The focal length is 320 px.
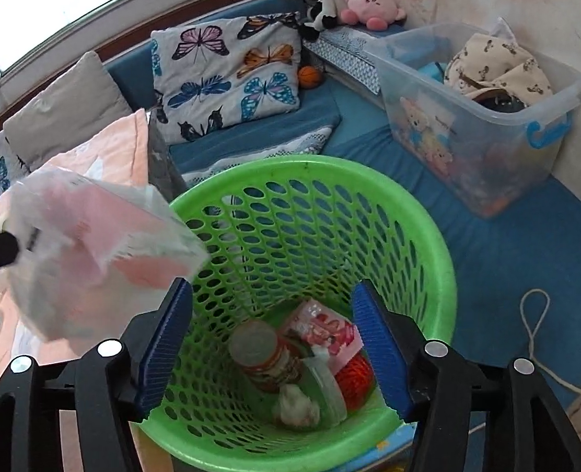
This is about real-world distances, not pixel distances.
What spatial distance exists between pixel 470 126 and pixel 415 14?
612 mm

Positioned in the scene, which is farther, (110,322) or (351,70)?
(351,70)

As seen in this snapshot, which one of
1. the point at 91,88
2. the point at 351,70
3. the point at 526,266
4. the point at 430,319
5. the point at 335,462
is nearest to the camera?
the point at 335,462

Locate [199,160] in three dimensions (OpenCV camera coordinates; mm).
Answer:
(-285, -234, 967)

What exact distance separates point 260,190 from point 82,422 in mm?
287

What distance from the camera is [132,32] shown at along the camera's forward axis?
3.942ft

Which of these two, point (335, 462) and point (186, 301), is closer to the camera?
point (186, 301)

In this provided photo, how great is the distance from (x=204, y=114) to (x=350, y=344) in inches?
37.65

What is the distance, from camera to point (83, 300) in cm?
14.4

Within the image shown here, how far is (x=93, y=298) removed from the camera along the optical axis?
148mm

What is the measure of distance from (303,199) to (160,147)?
34.1cm

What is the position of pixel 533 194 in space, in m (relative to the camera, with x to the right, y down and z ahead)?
(0.510, -0.070, 0.528)

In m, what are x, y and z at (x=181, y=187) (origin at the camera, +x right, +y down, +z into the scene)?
(-0.213, -0.091, 0.597)

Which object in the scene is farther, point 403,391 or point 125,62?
point 125,62

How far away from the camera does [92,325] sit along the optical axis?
14.7 cm

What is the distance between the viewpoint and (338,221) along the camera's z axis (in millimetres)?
327

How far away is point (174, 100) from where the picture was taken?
1.086 meters

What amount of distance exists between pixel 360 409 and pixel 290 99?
0.950 m

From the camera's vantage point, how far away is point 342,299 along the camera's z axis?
43.2 cm

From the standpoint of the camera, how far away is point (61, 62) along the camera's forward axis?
142.5 centimetres

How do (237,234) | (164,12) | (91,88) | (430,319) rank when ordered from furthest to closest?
(164,12) > (91,88) > (237,234) > (430,319)

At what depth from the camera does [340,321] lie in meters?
0.402

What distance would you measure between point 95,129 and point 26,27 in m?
1.339
